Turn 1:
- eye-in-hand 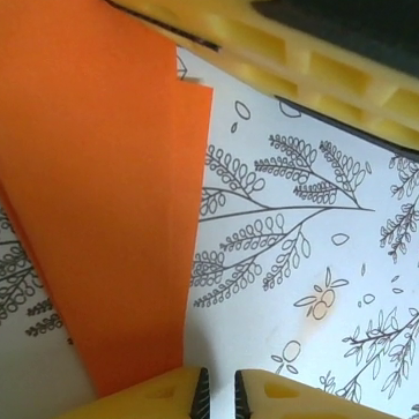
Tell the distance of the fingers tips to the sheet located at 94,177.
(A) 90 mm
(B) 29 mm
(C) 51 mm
(C)
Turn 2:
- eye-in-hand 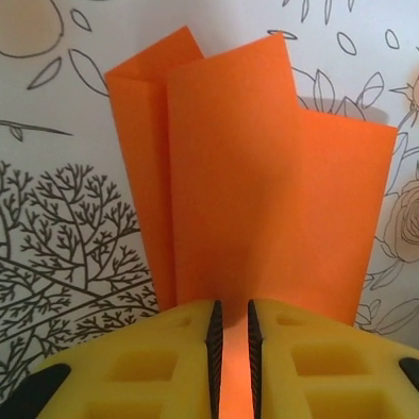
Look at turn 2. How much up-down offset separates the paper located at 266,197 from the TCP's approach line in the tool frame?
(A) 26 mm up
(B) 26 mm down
(A)
